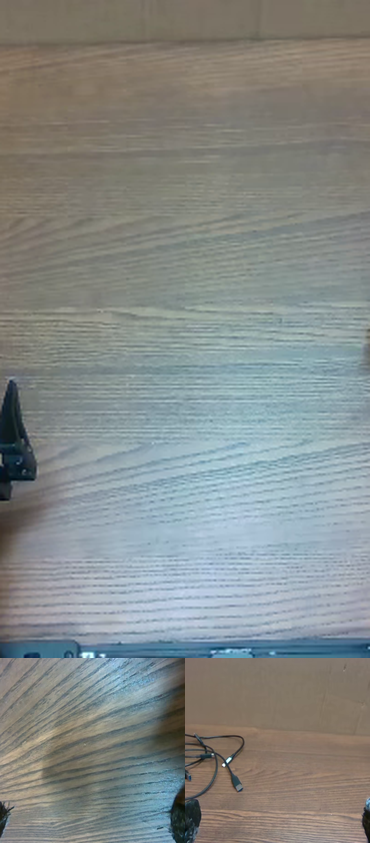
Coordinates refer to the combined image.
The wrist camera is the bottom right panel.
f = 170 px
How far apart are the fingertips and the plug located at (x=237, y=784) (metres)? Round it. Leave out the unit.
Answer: 0.26
